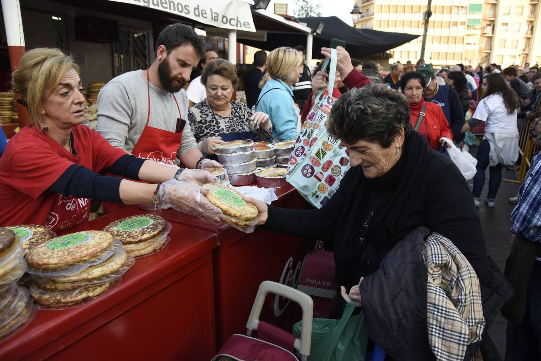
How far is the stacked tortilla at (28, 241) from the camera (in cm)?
148.2
